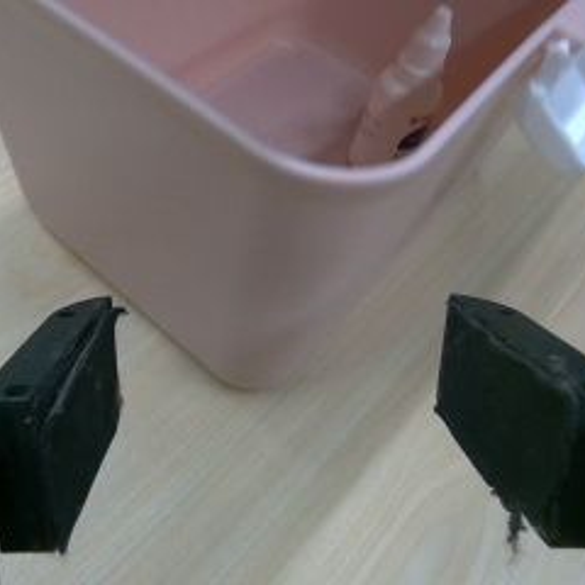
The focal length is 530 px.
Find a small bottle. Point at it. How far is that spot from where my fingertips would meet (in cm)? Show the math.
Where the fingertips would meet: pixel (286, 323), depth ≈ 11.2 cm
Small bottle: pixel (405, 91), depth ≈ 22.4 cm
Forward = object depth − fingertip depth = 22.4 − 11.2 = 11.2 cm
Right of the fingertips ≈ 6.2 cm
Down from the fingertips ≈ -9.2 cm
Total distance = √(forward² + right² + down²) = √(11.2² + 6.2² + (-9.2)²) = 15.8 cm
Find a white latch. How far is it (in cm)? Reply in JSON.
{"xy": [578, 103], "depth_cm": 14.2}
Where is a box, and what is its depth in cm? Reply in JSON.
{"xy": [188, 205], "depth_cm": 12.8}
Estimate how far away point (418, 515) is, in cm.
18.7
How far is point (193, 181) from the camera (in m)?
0.119
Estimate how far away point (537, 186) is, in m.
0.290
